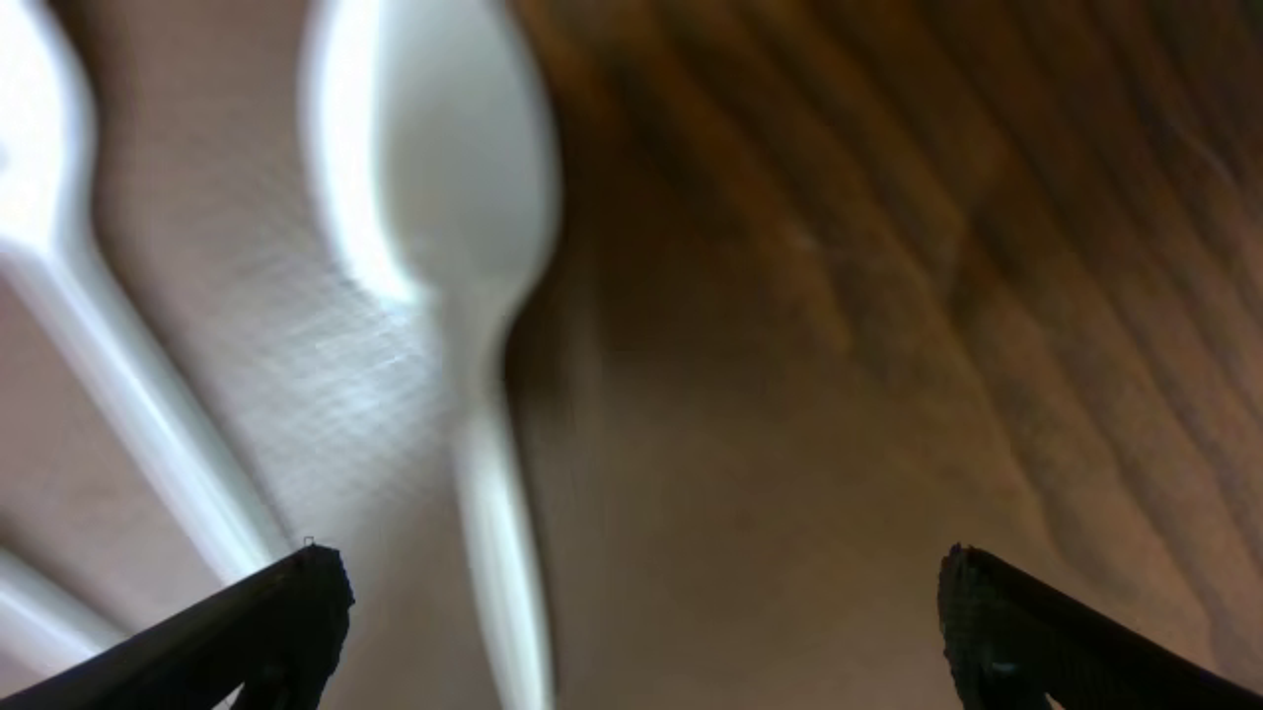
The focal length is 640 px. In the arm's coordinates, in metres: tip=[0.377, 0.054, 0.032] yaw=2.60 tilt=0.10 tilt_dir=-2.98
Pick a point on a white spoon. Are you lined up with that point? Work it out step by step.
White spoon: at (431, 154)
Spot straight below the gripper: (616, 444)
Error right in the image ~ -0.031 m
Error up in the image ~ 0.058 m
Image right, in the arm's axes = (cos(yaw), sin(yaw)) = (cos(2.60), sin(2.60)) = (-0.857, 0.516)
Image up, in the arm's axes = (-sin(yaw), cos(yaw)) = (-0.516, -0.857)
Move = error right * image right + error up * image up = -0.031 * (-0.857, 0.516) + 0.058 * (-0.516, -0.857) = (-0.003, -0.066) m
Goal = tip + move = (0.377, 0.054) + (-0.003, -0.066) = (0.374, -0.012) m
Distance to move = sqrt((-0.003)**2 + (-0.066)**2) = 0.066 m
Lined up (within 0.02 m)? 0.066 >= 0.02, so no
